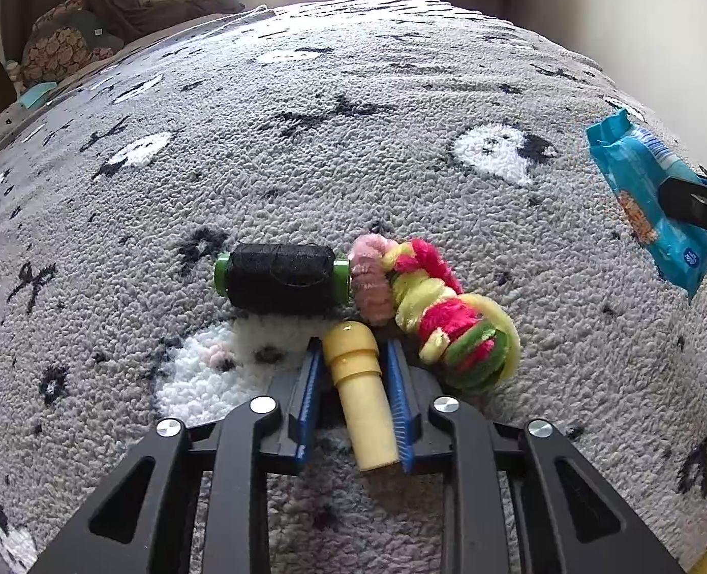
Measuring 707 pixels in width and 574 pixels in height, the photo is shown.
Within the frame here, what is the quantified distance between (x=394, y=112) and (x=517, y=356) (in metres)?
0.197

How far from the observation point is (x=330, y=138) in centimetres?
19.3

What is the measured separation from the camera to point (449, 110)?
0.214 meters

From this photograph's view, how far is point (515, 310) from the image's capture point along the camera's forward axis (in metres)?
0.123

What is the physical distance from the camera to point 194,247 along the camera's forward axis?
0.147 m

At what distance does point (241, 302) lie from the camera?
11.9cm

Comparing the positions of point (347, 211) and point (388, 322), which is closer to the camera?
point (388, 322)

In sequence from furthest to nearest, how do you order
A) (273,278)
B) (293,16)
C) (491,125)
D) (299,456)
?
(293,16) → (491,125) → (273,278) → (299,456)

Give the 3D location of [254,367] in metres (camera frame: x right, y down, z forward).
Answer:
(-0.038, 0.031, 0.114)

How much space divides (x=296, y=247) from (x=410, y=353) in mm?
59

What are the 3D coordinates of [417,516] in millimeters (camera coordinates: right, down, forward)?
(21, 78, 84)

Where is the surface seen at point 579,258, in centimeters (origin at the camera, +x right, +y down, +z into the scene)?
(12.1, -1.3, 13.6)

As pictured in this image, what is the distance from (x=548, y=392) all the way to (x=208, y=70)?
46.0 cm

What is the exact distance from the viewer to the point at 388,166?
0.572 feet

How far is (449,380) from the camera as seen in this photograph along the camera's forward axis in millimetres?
101

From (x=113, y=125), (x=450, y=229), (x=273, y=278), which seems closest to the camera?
(x=273, y=278)

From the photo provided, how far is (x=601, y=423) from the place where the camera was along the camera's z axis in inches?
3.56

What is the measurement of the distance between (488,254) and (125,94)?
53.7 cm

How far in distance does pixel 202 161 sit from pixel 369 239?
0.149 metres

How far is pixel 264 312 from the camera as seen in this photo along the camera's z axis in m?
0.124

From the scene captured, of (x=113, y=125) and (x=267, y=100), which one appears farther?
(x=113, y=125)

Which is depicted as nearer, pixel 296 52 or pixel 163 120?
pixel 163 120

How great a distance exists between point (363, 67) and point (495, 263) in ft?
0.868
